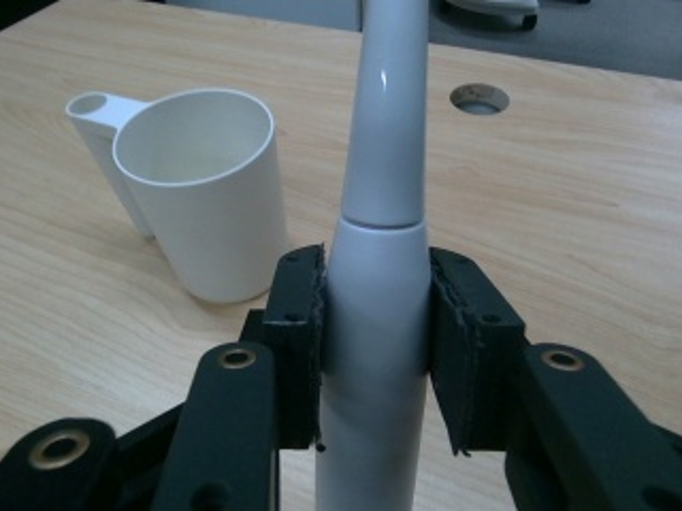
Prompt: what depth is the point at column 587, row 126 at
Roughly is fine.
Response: Estimated at 0.37 metres.

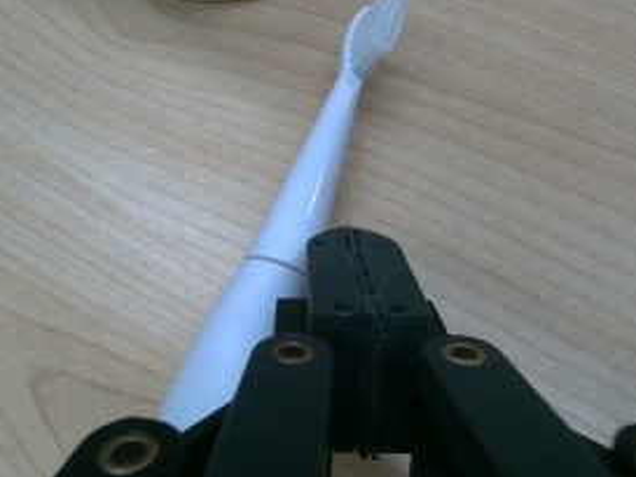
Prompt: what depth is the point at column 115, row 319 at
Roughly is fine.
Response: Estimated at 0.12 metres.

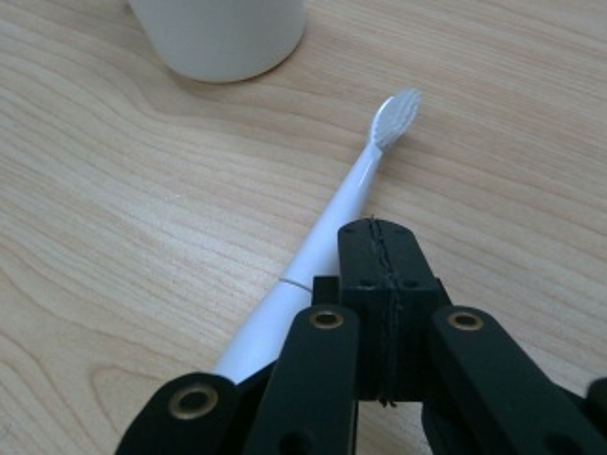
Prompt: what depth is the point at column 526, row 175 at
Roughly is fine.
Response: Estimated at 0.14 metres.

